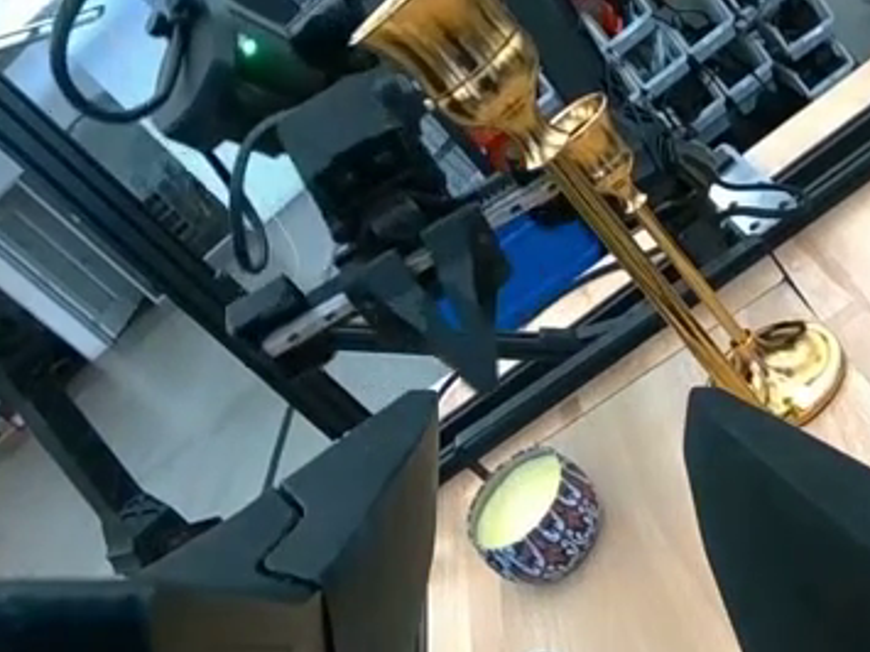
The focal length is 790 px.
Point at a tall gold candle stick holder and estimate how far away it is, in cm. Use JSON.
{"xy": [439, 30], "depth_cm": 15.1}
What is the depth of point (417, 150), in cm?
35.6
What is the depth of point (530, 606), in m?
0.364
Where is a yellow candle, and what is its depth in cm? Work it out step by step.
Position in the image: (520, 496)
Edge pixels: (490, 547), (545, 454)
Span in the image = sqrt((545 - 490)**2 + (547 - 454)**2) = 108 px
Physical span ~ 5.2 cm
Distance from the camera = focal length * physical span / span in the image = 790 * 5.2 / 108 = 38.0 cm
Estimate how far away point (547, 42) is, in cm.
64.6
